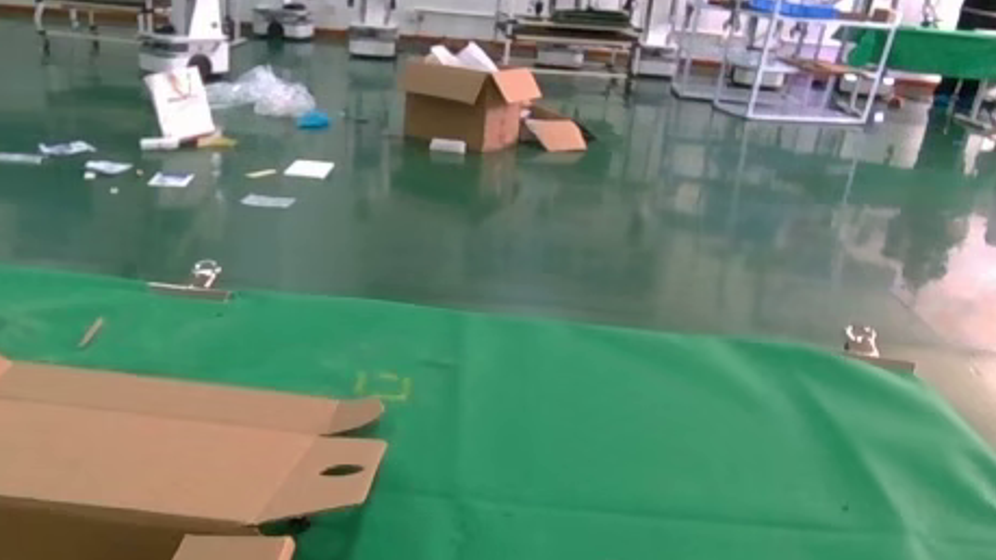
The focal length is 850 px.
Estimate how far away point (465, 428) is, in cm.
58.7
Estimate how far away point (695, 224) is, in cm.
357.0
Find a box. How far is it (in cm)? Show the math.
Location: (454, 103)
Opposite edges: (406, 100), (518, 112)
Size in the image = √((518 − 406)² + (112 − 100)²) = 113 px
Physical size ≈ 56.3 cm
Distance from the camera = focal length × physical size / size in the image = 850 × 56.3 / 113 = 423.5 cm
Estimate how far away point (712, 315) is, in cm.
278.6
